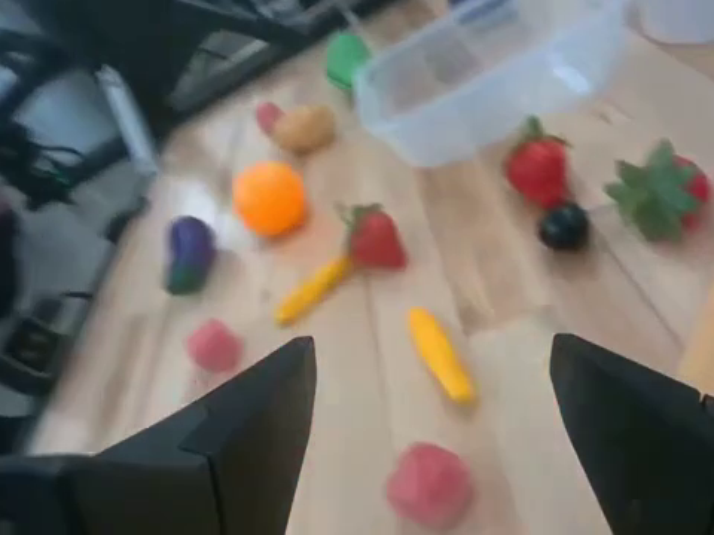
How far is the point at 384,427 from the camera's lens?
0.722 feet

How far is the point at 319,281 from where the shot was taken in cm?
29.9

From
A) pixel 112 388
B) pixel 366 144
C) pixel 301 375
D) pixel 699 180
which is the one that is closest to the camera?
pixel 301 375

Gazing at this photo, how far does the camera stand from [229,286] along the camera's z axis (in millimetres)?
365

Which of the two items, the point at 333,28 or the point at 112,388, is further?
the point at 333,28

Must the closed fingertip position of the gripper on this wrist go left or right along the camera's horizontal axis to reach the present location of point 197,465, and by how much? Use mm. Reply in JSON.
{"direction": "left", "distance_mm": 36}

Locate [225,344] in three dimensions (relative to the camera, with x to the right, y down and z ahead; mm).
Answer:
(-79, 46, 299)

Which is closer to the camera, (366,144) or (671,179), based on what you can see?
(671,179)

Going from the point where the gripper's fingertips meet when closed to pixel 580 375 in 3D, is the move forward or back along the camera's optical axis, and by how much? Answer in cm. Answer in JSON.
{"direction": "back", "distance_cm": 1.9}

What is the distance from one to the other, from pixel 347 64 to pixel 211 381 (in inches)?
12.34

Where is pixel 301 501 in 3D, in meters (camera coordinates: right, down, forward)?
(-0.025, 0.105, 0.217)

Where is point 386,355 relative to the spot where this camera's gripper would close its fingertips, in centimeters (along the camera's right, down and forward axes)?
(-0.3, 2.6, 13.8)

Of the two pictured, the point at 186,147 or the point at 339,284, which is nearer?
the point at 339,284

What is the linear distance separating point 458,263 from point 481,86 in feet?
0.335

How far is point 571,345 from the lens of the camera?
0.096 metres

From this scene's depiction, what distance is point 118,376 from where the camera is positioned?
360 mm

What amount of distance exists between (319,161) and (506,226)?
0.691 ft

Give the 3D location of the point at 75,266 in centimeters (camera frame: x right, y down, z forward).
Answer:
(-30.5, -0.1, 54.4)

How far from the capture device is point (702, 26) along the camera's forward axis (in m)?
0.271

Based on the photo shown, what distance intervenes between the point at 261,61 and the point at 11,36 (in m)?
0.448

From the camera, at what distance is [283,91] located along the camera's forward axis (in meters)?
0.593

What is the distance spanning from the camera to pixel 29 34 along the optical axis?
82.1 centimetres

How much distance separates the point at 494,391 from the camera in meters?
0.203

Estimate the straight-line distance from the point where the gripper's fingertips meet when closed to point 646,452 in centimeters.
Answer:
4.7

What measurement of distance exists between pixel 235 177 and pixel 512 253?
0.328m

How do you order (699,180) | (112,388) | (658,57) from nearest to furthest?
(699,180) < (658,57) < (112,388)

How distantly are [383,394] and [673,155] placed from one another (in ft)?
0.548
